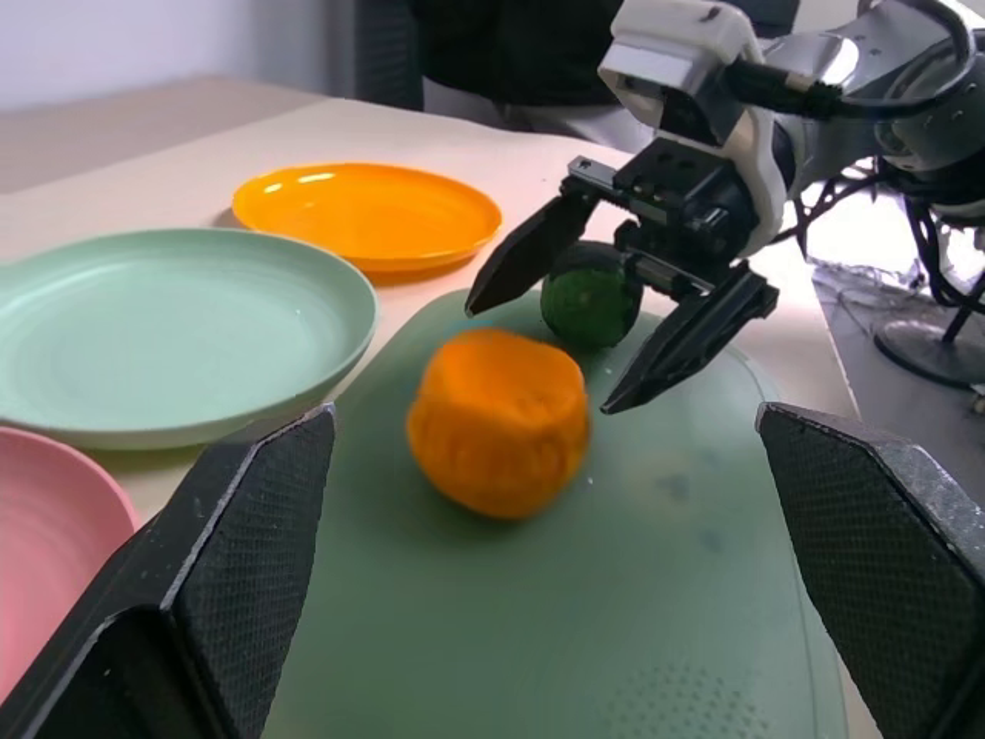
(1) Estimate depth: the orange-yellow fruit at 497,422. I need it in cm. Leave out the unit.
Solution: 21.1
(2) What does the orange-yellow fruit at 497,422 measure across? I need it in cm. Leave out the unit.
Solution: 6.6
